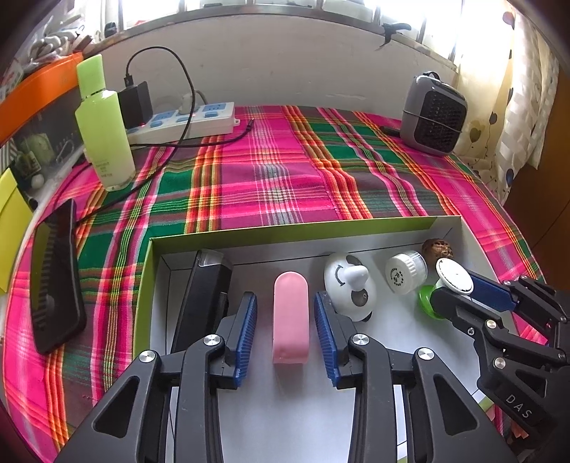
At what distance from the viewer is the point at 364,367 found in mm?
62

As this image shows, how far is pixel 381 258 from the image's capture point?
156mm

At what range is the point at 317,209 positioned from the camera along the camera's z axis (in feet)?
0.602

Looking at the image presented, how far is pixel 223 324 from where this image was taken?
91 mm

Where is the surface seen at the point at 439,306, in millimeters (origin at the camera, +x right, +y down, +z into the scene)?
(101, 42, 113)

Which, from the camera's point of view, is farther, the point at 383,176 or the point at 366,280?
the point at 383,176

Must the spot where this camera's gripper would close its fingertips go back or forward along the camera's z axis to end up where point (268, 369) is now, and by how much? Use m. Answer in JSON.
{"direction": "back", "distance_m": 0.025}

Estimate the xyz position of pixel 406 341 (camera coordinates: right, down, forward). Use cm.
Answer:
(8.0, 6.5, 11.8)

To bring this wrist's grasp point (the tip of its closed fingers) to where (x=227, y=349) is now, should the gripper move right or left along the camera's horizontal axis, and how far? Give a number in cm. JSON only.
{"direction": "left", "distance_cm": 2.2}

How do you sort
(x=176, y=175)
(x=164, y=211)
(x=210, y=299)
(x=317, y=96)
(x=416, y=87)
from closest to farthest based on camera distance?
(x=210, y=299), (x=164, y=211), (x=176, y=175), (x=416, y=87), (x=317, y=96)

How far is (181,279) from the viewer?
133 millimetres

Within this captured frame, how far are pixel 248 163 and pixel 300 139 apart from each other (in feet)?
0.295

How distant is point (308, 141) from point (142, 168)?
212 mm

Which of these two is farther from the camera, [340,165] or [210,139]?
[210,139]

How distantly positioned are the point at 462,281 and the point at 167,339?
7.48 inches

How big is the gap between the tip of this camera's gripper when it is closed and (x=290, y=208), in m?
0.081

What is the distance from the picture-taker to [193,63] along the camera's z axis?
30.3cm

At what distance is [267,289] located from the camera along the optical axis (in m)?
0.136

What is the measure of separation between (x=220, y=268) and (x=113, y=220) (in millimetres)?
142

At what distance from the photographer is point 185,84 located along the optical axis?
332mm

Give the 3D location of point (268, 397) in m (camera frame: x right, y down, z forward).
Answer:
(-0.009, 0.083, 0.096)

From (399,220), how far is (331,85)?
426mm

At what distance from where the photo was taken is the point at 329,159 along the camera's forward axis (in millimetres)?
241

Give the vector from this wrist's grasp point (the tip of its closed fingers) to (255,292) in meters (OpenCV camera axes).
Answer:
(-0.018, -0.003, 0.003)

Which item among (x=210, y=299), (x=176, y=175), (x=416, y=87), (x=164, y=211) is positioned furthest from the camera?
(x=416, y=87)

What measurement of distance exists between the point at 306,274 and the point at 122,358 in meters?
0.138
